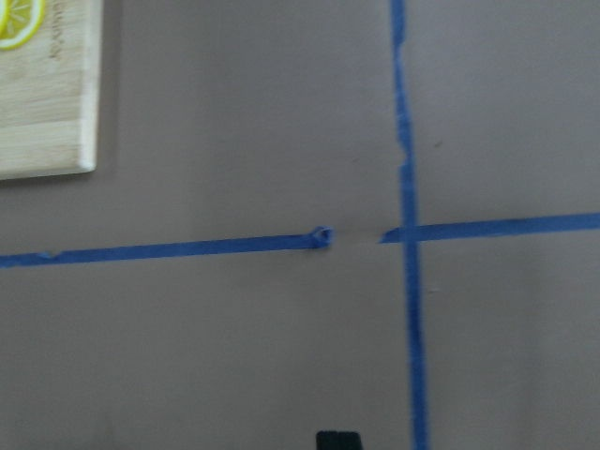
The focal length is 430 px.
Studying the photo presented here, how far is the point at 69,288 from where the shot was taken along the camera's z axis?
1.069 ft

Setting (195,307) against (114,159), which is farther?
(114,159)

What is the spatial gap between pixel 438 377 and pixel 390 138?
6.26 inches

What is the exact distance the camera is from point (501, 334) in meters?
0.271

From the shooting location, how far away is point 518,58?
0.939 ft

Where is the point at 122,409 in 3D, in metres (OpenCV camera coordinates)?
(-0.127, 0.132, 0.309)

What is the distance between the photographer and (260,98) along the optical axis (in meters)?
0.316

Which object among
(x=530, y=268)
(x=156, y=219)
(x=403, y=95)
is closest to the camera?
(x=530, y=268)

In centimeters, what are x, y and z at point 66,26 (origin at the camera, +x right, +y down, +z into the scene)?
(-18.0, -15.1, 33.0)

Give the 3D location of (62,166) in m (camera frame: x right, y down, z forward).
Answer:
(-0.176, -0.042, 0.319)

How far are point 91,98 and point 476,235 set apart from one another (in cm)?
29.5

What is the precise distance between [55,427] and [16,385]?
0.148ft

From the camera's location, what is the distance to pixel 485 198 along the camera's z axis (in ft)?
0.921

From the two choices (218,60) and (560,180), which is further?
(218,60)

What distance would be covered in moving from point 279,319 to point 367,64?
187 millimetres

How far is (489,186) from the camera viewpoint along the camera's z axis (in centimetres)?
28.1

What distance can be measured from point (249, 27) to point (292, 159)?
107mm

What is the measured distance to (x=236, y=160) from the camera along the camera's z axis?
1.029ft

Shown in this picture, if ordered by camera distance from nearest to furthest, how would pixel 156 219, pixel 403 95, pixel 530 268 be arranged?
pixel 530 268 → pixel 403 95 → pixel 156 219

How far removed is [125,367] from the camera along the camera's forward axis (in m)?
0.312

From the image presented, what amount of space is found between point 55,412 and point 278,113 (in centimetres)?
27.2

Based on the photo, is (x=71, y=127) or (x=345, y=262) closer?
(x=345, y=262)

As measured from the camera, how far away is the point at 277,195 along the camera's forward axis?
305 millimetres
